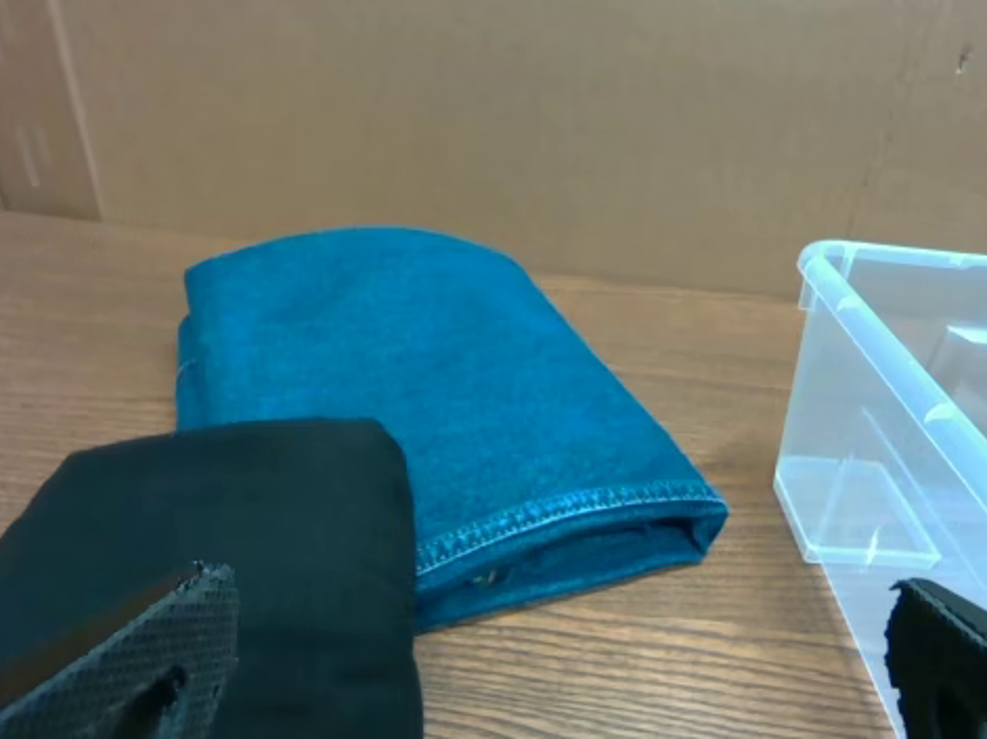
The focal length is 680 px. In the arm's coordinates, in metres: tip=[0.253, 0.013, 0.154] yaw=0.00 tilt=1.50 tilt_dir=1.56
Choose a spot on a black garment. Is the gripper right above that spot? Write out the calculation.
Black garment: pixel (275, 499)
Spot straight below the gripper: below the picture
Offset right in the picture ≈ -0.086 m
Offset up in the picture ≈ 0.110 m
Picture right, in the arm's axes = (cos(yaw), sin(yaw)) = (cos(0.00), sin(0.00)) = (1.000, 0.000)
Picture up, in the arm's axes = (-sin(yaw), cos(yaw)) = (0.000, 1.000)
Move = offset right · picture right + offset up · picture up = -0.086 · (1.000, 0.000) + 0.110 · (0.000, 1.000) = (-0.086, 0.110) m
Goal = tip + move = (0.253, 0.013) + (-0.086, 0.110) = (0.167, 0.123) m
Distance to move = √((-0.086)² + 0.110²) = 0.140 m
Lined up (within 0.02 m)? 0.140 ≥ 0.02, so no
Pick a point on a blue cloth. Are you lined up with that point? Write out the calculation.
Blue cloth: pixel (386, 323)
Spot straight below the gripper: below the picture
Offset right in the picture ≈ -0.087 m
Offset up in the picture ≈ 0.279 m
Picture right, in the arm's axes = (cos(yaw), sin(yaw)) = (cos(0.00), sin(0.00)) = (1.000, 0.000)
Picture up, in the arm's axes = (-sin(yaw), cos(yaw)) = (0.000, 1.000)
Move = offset right · picture right + offset up · picture up = -0.087 · (1.000, 0.000) + 0.279 · (0.000, 1.000) = (-0.087, 0.279) m
Goal = tip + move = (0.253, 0.013) + (-0.087, 0.279) = (0.166, 0.292) m
Distance to move = √((-0.087)² + 0.279²) = 0.292 m
Lined up (within 0.02 m)? 0.292 ≥ 0.02, so no
